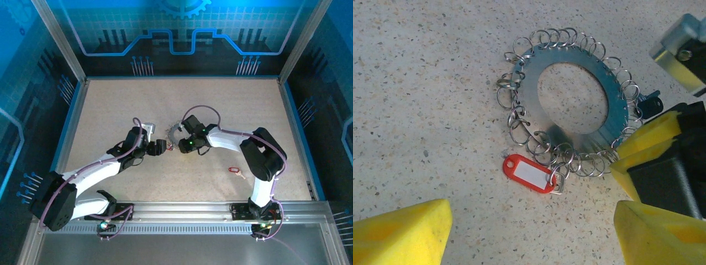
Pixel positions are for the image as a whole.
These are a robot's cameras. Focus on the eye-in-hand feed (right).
The left/right gap between the gripper fingers and the red-tagged key at (528, 174) measures 3 millimeters left.
